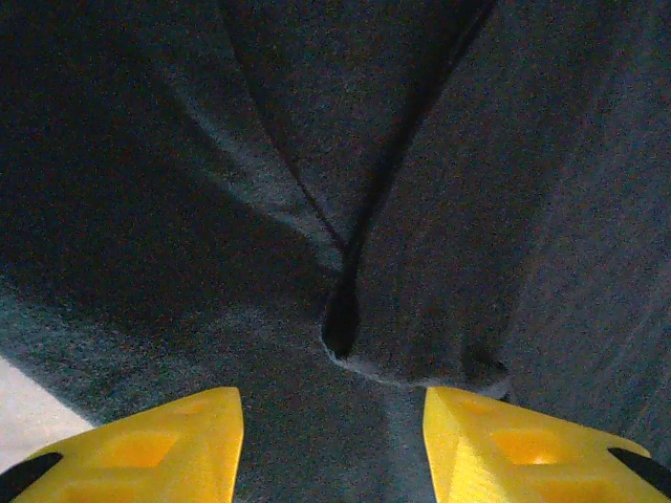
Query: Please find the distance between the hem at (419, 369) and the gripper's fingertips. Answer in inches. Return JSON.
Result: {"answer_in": 2.6}
